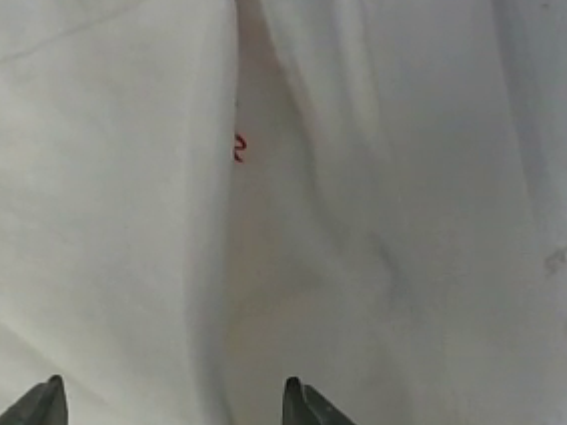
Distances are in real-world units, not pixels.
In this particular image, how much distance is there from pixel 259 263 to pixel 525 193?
0.192 ft

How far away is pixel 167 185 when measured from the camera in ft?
0.599

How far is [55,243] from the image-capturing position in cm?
19.2

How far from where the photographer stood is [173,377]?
187 millimetres

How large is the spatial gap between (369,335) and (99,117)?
3.20 inches

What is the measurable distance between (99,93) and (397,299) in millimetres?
84

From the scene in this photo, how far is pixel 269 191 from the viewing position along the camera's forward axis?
0.179 m

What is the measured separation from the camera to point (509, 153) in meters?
0.166

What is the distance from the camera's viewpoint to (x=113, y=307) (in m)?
0.190

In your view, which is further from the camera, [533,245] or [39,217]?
[39,217]

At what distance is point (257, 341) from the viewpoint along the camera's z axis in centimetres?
18.6

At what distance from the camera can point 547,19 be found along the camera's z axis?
160 millimetres

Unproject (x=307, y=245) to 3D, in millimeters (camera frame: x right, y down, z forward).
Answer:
(5, 8, 180)

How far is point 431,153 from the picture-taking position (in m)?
0.170

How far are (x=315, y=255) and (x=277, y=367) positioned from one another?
0.029 m

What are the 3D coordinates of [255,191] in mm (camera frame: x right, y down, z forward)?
(-7, -4, 180)

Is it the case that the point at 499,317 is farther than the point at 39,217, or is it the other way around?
the point at 39,217

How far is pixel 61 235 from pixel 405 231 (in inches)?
3.28

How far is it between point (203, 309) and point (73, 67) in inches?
2.57

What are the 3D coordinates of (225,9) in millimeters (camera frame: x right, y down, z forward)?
(-13, -43, 172)

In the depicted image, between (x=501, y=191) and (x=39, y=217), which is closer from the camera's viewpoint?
(x=501, y=191)
